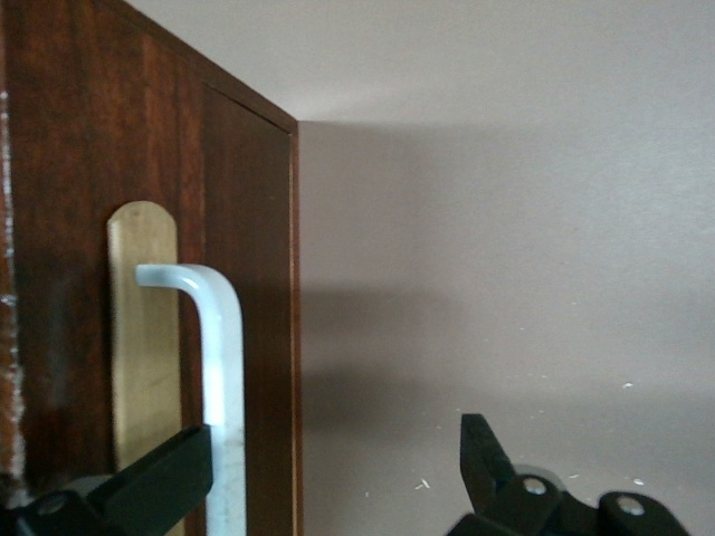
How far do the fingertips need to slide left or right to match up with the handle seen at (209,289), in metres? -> Approximately 0.037 m to the left.
